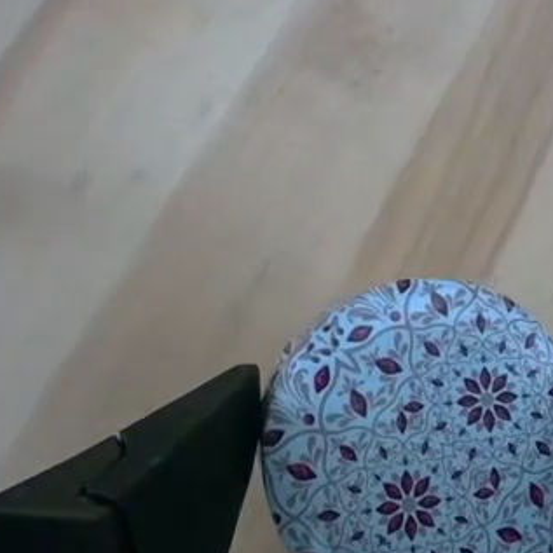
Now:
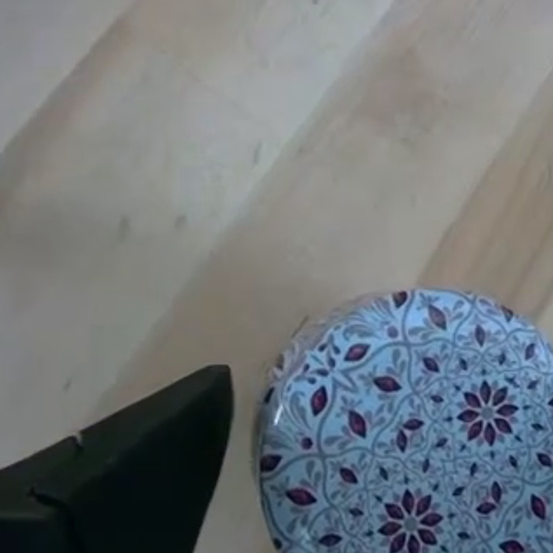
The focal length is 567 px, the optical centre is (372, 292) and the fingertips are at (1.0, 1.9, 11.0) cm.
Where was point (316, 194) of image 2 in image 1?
[269, 142]
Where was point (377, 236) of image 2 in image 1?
[333, 179]
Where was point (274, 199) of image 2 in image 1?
[227, 149]
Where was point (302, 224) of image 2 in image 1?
[257, 171]
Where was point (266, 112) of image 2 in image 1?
[211, 65]
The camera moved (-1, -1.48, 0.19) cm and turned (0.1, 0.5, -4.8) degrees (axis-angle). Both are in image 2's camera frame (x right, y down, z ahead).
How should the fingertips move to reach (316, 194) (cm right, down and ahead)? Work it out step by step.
In image 1: (269, 142)
Lens distortion: small
Without the rotation = (269, 142) rotated by (-0.1, -0.5, 4.8) degrees = (277, 135)
Parallax in y = 135 - 194 = -59 px
Pixels from centre = 135 - 292 = -157 px
Depth = (focal length * move down - pixels from centre * move ahead) / parallax = (567 * (-1.48) - (-157) * 0.19) / (-59) = (-839.16 - (-29.83)) / (-59) = -809.33 / (-59) = 13.7 cm
Right of the camera = (x - centre x) * depth / focal length = (316 - 372) * 13.7 / 567 = -1.4 cm
Down from the camera = (y - centre y) * depth / focal length = (194 - 292) * 13.7 / 567 = -2.4 cm
Offset = (right, down, depth) - fingertips = (-1.4, -2.4, 13.7) - (1.0, 1.9, 11.0) = (-2.4, -4.3, 2.7) cm
Is that point where the fingertips would close? no
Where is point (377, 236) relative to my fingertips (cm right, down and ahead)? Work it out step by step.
In image 1: (333, 179)
Lens distortion: small
Without the rotation = (333, 179) rotated by (-0.1, -0.5, 4.8) degrees = (338, 177)
Parallax in y = 177 - 236 = -59 px
Pixels from centre = 177 - 292 = -115 px
Depth = (focal length * move down - pixels from centre * move ahead) / parallax = (567 * (-1.48) - (-115) * 0.19) / (-59) = (-839.16 - (-21.85)) / (-59) = -817.31 / (-59) = 13.9 cm
Right of the camera = (x - centre x) * depth / focal length = (377 - 372) * 13.9 / 567 = 0.1 cm
Down from the camera = (y - centre y) * depth / focal length = (236 - 292) * 13.9 / 567 = -1.4 cm
Offset = (right, down, depth) - fingertips = (0.1, -1.4, 13.9) - (1.0, 1.9, 11.0) = (-0.9, -3.3, 2.9) cm
Is that point where the fingertips would close? no
